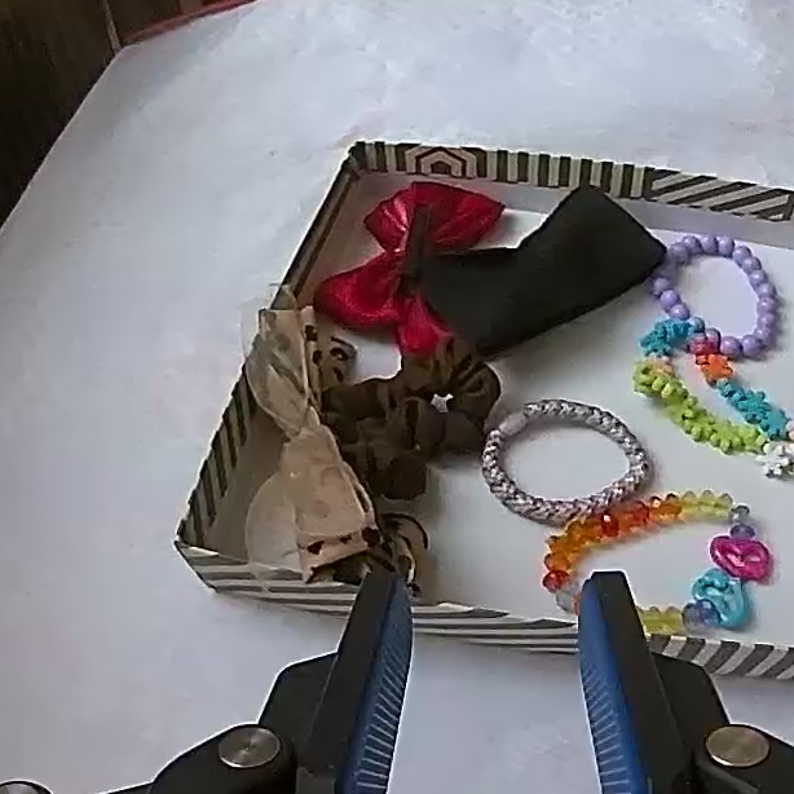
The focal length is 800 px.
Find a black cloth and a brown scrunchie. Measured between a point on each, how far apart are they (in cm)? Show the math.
Black cloth: pixel (543, 282), depth ~ 31.8 cm
Brown scrunchie: pixel (414, 411), depth ~ 29.7 cm
Difference across the image ~ 7.2 cm
Depth difference = 31.8 - 29.7 = 2.1 cm
Straight-line distance = sqrt(difference across the image**2 + depth difference**2) = sqrt(7.2**2 + 2.1**2) = 7.5 cm
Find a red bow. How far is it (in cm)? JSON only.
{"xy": [405, 257], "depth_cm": 34.3}
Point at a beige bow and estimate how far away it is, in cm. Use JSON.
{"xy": [298, 457], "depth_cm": 26.3}
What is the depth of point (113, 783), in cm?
22.9
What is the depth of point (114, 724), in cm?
24.2
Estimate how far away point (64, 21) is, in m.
0.548
